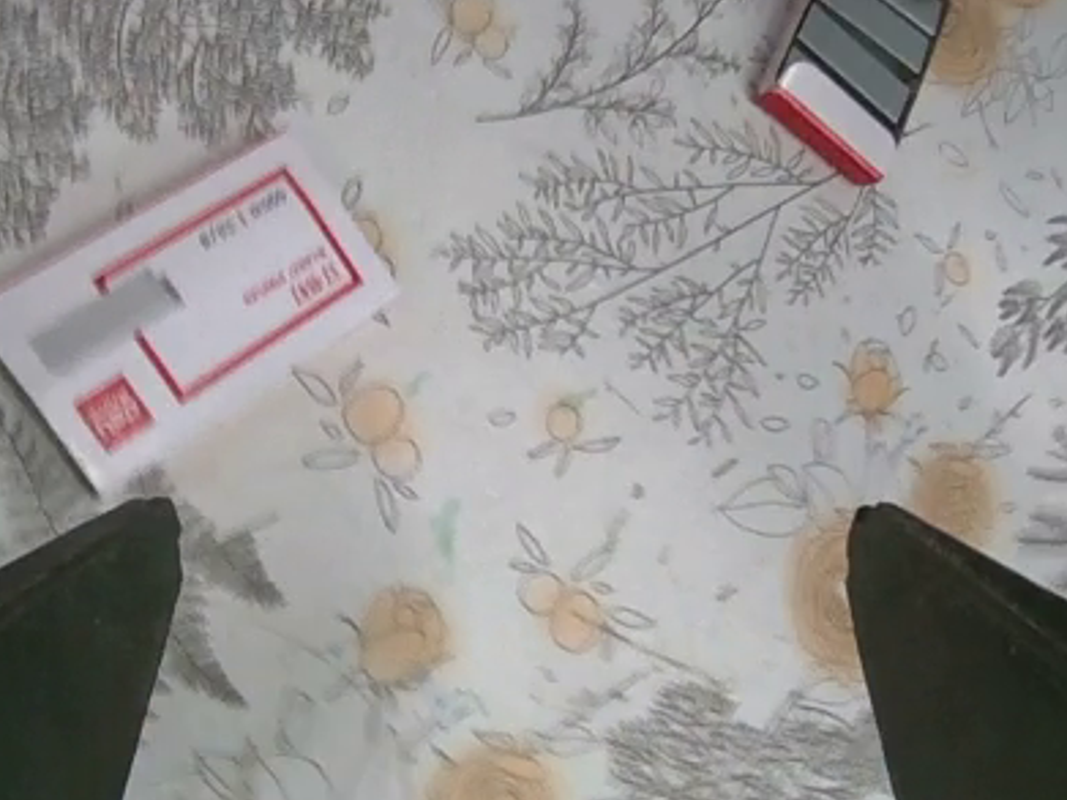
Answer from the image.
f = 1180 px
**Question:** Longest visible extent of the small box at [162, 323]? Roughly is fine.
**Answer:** around 66 mm

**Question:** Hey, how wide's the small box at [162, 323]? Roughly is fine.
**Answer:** around 39 mm

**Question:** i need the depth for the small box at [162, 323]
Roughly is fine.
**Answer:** around 210 mm

